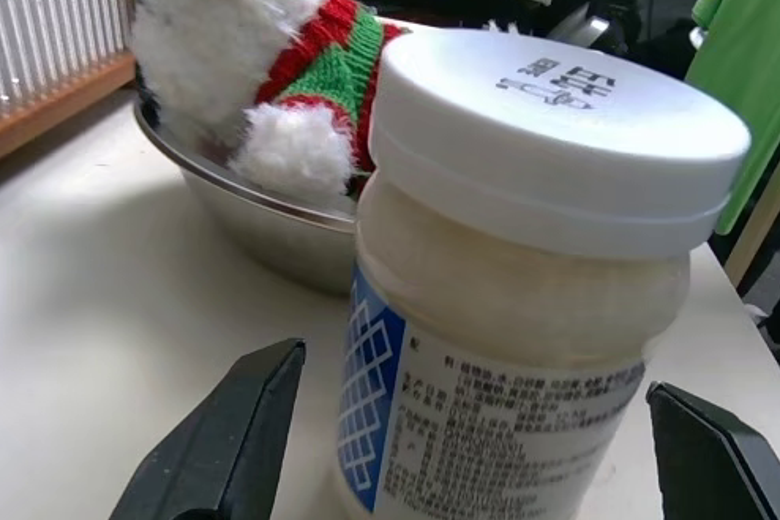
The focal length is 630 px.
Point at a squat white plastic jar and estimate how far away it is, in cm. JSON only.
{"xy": [545, 188], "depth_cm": 8.7}
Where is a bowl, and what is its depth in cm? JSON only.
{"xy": [303, 239], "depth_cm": 19.9}
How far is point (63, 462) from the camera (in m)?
0.161
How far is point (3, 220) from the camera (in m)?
0.242
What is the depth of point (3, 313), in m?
0.203
